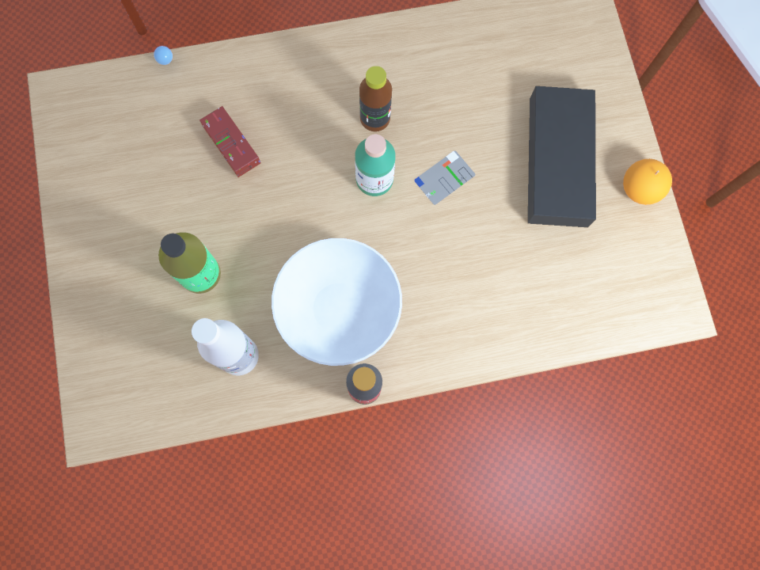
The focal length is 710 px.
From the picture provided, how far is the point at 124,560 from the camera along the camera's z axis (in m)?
1.732

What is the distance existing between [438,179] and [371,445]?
2.920 feet

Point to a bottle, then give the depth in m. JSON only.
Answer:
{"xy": [364, 383], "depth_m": 0.920}

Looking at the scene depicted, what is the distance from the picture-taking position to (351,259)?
108.1cm

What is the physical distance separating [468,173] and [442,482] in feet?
3.071

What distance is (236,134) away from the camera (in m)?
1.120

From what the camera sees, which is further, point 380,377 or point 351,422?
point 351,422

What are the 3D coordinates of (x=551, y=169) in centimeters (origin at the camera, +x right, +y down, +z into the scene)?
(26.6, -18.0, 109.8)

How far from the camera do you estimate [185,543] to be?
1.743 m

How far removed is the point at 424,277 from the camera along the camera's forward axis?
1101 mm

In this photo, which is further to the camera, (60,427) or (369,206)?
(60,427)

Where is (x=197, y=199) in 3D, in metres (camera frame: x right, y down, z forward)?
(-0.289, -0.135, 1.123)

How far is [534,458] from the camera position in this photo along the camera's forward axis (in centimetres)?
180.3

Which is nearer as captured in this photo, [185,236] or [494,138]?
[185,236]

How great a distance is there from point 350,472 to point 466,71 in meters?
1.050

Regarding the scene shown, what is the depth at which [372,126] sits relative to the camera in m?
1.136

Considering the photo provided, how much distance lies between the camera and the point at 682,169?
1988 mm

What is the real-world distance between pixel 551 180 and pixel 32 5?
1.737 metres
